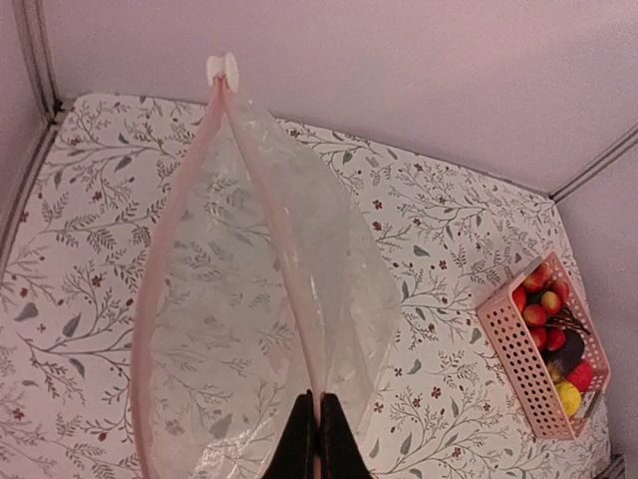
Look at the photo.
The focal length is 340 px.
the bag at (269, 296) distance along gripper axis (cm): 23
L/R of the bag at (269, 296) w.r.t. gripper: left
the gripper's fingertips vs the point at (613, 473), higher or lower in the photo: higher
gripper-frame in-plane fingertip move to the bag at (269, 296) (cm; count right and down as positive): [-5, 13]
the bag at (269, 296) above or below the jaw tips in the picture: above
